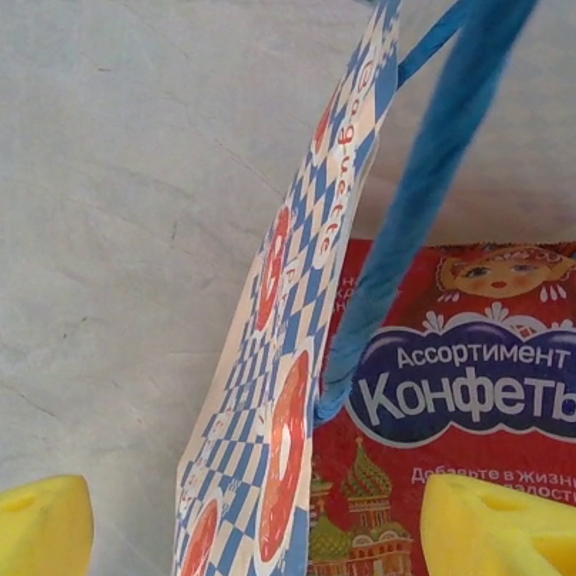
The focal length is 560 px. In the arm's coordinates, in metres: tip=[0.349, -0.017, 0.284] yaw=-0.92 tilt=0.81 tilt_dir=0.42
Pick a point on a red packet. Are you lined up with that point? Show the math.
Red packet: at (475, 392)
Spot straight below the gripper: (153, 491)
Error right in the picture ≈ 0.141 m
Error up in the picture ≈ 0.043 m
Picture right, in the arm's axes = (cos(yaw), sin(yaw)) = (cos(-0.92), sin(-0.92)) = (0.606, -0.796)
Picture up, in the arm's axes = (-sin(yaw), cos(yaw)) = (0.796, 0.606)
Move = error right × picture right + error up × picture up = 0.141 × (0.606, -0.796) + 0.043 × (0.796, 0.606) = (0.120, -0.086) m
Target = tip + move = (0.349, -0.017) + (0.120, -0.086) = (0.469, -0.103) m
Length of the move = √(0.120² + (-0.086)²) = 0.148 m
Lined up (within 0.02 m)? 0.148 ≥ 0.02, so no
